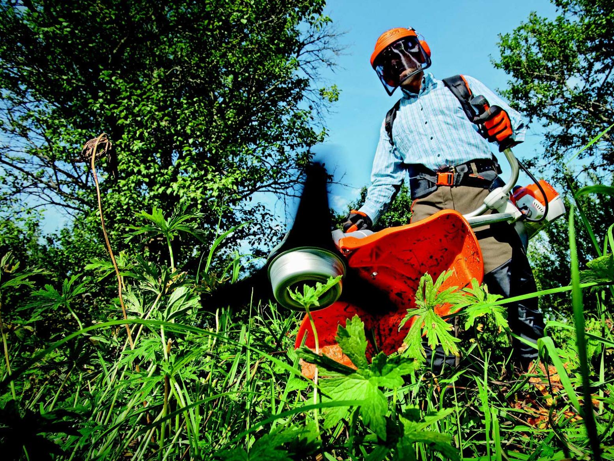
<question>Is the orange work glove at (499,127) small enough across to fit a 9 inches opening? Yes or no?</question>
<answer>Yes</answer>
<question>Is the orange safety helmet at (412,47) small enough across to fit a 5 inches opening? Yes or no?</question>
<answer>No</answer>
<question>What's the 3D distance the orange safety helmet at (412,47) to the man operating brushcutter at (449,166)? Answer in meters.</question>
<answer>0.697 meters</answer>
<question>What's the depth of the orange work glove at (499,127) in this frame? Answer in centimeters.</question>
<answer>159.4 centimeters</answer>
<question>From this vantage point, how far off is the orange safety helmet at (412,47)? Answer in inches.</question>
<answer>79.9 inches</answer>
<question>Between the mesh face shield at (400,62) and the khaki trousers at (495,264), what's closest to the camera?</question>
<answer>The khaki trousers</answer>
